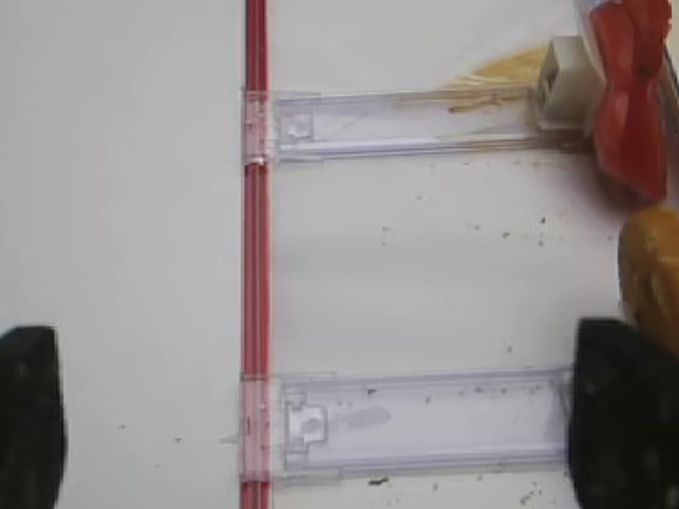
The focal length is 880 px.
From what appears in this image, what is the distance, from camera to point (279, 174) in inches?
15.47

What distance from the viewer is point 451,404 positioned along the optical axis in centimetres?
34.2

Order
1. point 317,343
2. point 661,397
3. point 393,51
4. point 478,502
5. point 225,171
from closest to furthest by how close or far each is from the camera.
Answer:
point 661,397 → point 478,502 → point 317,343 → point 225,171 → point 393,51

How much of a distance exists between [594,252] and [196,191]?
0.563 ft

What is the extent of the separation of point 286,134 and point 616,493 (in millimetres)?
311

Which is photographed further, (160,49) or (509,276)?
(160,49)

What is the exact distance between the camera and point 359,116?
0.408m

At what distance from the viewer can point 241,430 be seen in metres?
0.338

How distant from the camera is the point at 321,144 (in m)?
0.401

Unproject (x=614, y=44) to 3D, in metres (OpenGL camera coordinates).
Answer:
(0.113, 0.086, -0.363)

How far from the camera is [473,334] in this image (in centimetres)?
35.5

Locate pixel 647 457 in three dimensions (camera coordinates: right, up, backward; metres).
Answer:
(0.033, -0.022, -0.100)

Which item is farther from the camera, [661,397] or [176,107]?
[176,107]

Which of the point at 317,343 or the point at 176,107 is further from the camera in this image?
the point at 176,107

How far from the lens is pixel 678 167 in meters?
0.386

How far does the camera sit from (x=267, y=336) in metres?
0.356

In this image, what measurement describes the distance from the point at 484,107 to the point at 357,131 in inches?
2.37

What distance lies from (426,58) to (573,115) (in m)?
0.079

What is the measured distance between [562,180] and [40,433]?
313 millimetres

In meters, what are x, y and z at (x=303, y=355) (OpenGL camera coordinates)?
(-0.014, -0.039, -0.351)

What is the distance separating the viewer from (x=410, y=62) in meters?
0.423

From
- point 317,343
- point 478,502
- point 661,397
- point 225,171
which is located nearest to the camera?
point 661,397

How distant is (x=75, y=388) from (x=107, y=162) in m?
0.106
